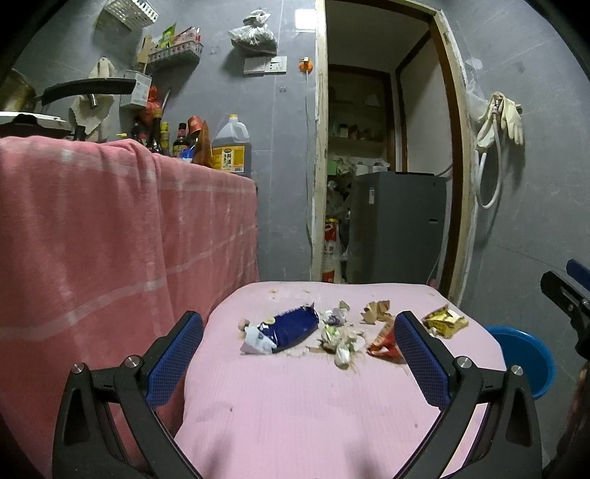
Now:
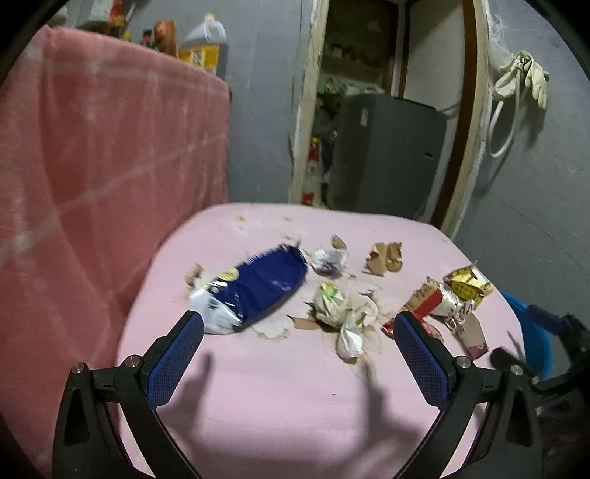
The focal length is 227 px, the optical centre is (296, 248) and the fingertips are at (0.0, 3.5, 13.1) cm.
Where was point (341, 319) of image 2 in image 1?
[337, 344]
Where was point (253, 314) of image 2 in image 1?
[284, 343]
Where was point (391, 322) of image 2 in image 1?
[371, 346]
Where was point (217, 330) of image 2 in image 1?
[262, 351]
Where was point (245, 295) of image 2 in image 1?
[279, 332]
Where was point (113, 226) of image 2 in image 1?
[188, 289]
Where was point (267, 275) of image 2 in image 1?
[293, 322]
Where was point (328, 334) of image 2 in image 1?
[330, 355]
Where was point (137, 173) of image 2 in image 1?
[203, 255]
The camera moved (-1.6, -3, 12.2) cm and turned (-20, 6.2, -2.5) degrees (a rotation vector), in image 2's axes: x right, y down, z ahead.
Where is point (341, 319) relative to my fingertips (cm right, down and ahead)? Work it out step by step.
Match in image 1: (337, 344)
Lens distortion: too large to triangulate
Estimated depth ~ 15.9 cm
Right of the camera ~ 3.3 cm
Down from the camera ~ 5.2 cm
From the fingertips = (right, down, depth) - fingertips = (3.3, 5.2, 15.9) - (0.0, 3.5, 13.1) = (3.3, 1.7, 2.8) cm
Between the fingers? no
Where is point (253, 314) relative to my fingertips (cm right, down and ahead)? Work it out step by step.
Match in image 1: (284, 343)
Lens distortion: too large to triangulate
Estimated depth ~ 16.2 cm
Right of the camera ~ -3.2 cm
Down from the camera ~ 4.9 cm
From the fingertips = (right, down, depth) - fingertips = (-3.2, 4.9, 16.2) - (0.0, 3.5, 13.1) = (-3.2, 1.4, 3.1) cm
Between the fingers? no
